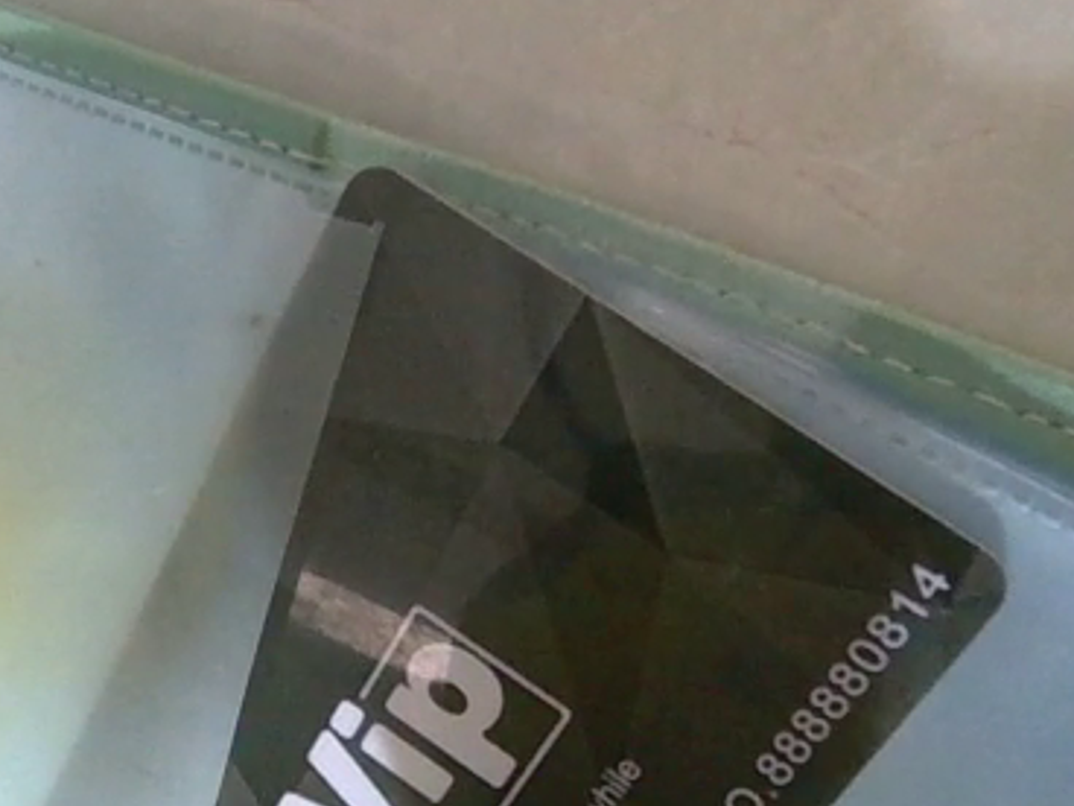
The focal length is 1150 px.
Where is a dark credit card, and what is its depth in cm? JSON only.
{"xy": [590, 605], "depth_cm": 8.4}
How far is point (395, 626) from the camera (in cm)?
9.0
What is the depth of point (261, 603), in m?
0.096
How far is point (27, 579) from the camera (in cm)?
11.1
